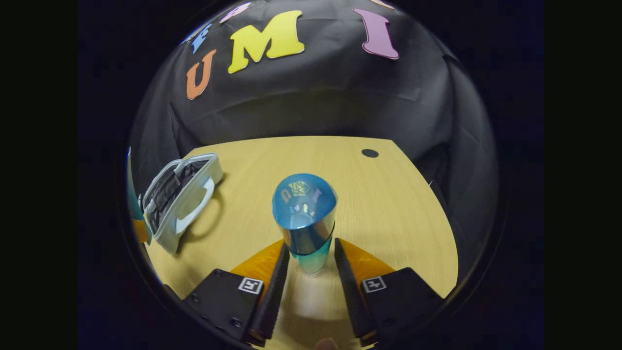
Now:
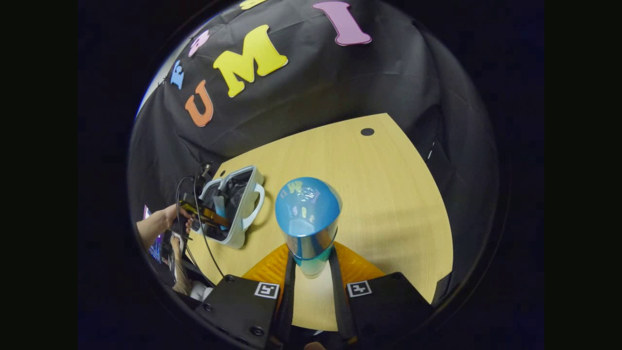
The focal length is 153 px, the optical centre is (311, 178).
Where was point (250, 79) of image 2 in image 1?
[256, 59]
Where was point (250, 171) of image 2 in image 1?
[208, 160]
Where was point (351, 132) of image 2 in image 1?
[349, 149]
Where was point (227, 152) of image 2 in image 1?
[203, 137]
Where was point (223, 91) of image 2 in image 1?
[225, 64]
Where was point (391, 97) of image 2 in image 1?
[401, 124]
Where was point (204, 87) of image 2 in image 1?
[212, 56]
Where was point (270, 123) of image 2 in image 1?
[257, 116]
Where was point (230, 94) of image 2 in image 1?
[230, 70]
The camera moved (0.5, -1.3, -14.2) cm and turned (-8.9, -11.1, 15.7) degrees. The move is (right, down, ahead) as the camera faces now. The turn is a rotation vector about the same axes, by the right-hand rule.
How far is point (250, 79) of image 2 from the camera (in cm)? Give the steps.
Same point in image 1: (256, 59)
Lens distortion: too large to triangulate
Depth ≈ 50.9 cm
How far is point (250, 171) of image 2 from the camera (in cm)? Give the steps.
Same point in image 1: (208, 160)
Lens distortion: too large to triangulate
Depth ≈ 55.5 cm
